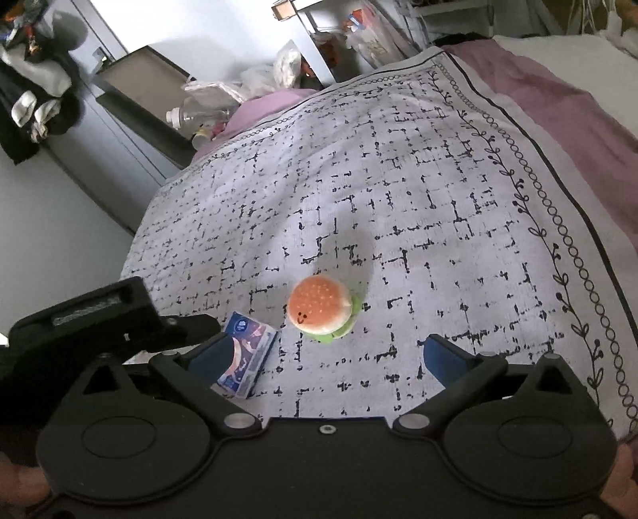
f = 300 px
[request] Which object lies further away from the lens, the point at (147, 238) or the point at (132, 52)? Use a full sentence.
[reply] Of the point at (147, 238) and the point at (132, 52), the one with the larger depth is the point at (132, 52).
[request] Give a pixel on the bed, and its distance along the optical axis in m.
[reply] (459, 208), 0.258 metres
